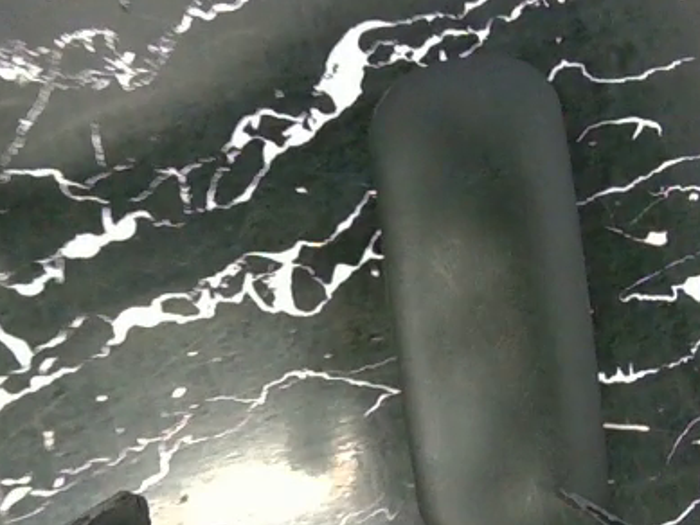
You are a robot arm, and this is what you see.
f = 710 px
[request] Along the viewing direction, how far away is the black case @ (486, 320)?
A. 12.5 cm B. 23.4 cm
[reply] B.
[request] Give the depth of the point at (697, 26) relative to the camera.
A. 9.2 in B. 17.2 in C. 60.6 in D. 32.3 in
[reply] A.
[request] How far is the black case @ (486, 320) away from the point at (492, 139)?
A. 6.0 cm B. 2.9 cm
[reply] A.
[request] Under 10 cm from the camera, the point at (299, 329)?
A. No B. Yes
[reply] A.
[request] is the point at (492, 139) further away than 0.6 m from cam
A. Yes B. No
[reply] B.
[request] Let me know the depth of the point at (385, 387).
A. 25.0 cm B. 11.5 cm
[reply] A.
